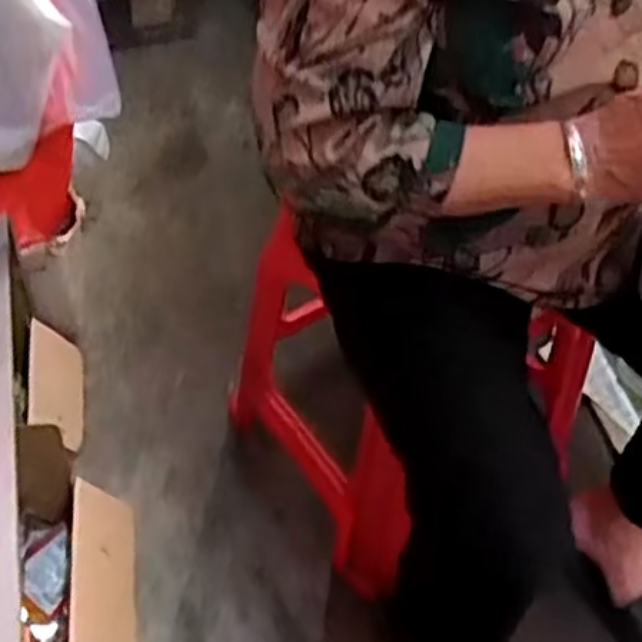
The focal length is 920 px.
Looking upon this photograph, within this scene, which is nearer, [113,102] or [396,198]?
[396,198]

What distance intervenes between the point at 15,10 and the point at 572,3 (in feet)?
1.776

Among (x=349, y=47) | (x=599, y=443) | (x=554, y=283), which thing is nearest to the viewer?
(x=349, y=47)

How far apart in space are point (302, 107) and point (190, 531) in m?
0.783

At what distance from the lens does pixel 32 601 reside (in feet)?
3.357

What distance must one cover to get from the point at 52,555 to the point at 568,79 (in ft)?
2.482

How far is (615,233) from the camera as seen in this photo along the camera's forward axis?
2.719 feet

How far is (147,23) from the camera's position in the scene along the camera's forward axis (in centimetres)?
199.1

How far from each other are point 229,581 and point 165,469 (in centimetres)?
19.3

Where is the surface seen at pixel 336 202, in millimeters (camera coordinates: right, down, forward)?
(11, -88, 681)

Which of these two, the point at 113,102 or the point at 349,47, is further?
the point at 113,102

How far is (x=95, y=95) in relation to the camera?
1001 mm

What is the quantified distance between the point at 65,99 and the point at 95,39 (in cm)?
7.5

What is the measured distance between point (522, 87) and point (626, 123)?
10.9cm

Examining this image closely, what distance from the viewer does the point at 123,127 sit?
1.854 meters

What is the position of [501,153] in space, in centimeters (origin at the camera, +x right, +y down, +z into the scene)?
(13.1, -12.2, 67.3)

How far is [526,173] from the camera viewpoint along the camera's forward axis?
671mm

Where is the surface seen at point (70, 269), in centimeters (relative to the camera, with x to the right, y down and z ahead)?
(-36.7, -7.6, 133.9)

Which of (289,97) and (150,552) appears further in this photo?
(150,552)

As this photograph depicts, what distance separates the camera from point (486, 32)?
2.277 feet

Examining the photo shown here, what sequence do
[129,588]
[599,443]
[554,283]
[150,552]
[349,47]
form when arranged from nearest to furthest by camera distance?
[349,47] < [554,283] < [129,588] < [150,552] < [599,443]

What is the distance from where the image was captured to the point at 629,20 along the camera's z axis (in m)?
0.728

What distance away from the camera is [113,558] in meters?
1.031
